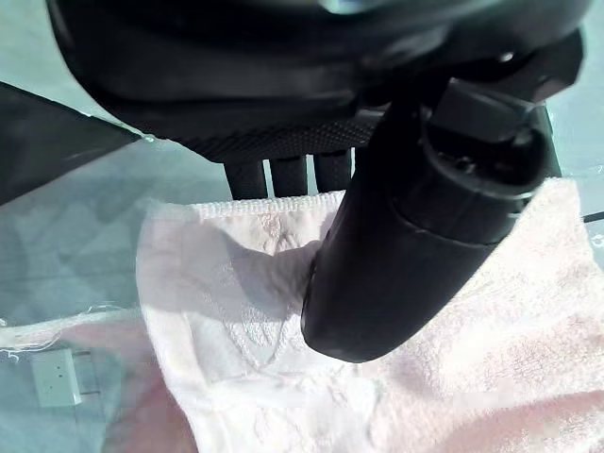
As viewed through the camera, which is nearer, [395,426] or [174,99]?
[174,99]

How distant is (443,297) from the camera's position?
6.5 cm

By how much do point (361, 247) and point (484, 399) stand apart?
0.121 metres

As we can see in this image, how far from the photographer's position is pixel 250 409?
0.122 metres

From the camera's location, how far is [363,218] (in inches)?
2.29

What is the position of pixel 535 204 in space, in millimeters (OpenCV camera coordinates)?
(109, -17, 142)

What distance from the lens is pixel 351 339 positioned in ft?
0.266

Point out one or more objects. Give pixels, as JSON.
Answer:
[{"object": "cloth", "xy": [237, 320]}]

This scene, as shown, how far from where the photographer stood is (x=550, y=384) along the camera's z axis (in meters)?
0.131

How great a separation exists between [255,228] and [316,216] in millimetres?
25

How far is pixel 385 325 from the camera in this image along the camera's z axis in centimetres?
7.3

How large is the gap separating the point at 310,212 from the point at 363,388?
82 millimetres

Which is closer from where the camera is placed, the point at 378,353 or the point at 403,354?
the point at 378,353

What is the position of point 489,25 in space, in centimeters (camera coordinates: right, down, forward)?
(2.1, -2.5, 3.4)

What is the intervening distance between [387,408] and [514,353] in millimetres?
64

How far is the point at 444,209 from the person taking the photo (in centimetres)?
4.7

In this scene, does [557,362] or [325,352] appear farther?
[557,362]

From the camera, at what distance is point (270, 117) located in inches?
2.28
